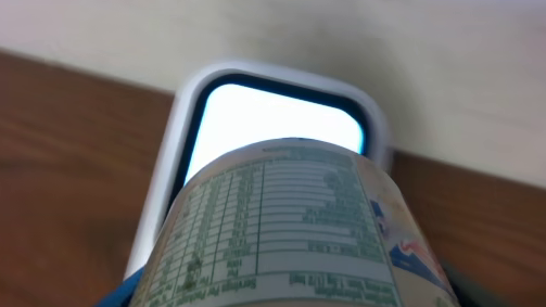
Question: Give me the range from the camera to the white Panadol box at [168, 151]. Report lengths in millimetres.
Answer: White Panadol box not found

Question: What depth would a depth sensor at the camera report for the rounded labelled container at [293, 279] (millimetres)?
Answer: 58 millimeters

